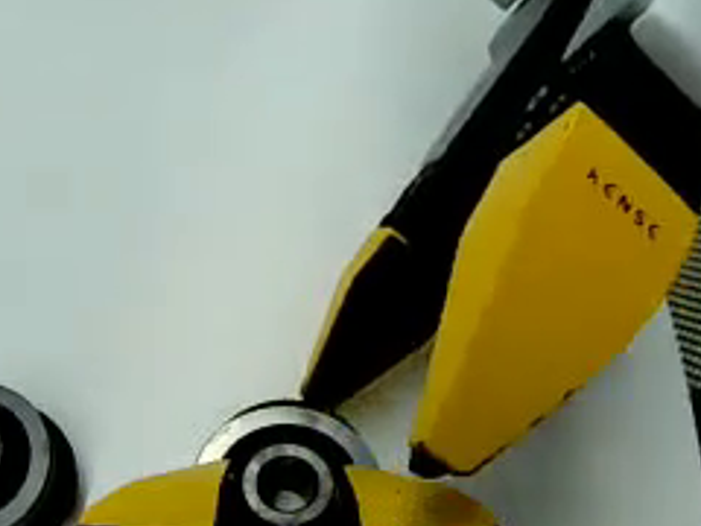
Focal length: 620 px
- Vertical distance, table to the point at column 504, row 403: 82 millimetres.
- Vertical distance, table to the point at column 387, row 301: 33 millimetres.
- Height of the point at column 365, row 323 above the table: 29 millimetres.
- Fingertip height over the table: 28 millimetres.
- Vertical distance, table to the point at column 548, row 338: 88 millimetres.
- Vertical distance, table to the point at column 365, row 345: 24 millimetres.
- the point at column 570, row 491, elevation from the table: 0 millimetres.
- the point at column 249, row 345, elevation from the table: 0 millimetres.
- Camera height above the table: 149 millimetres.
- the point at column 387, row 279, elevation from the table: 37 millimetres.
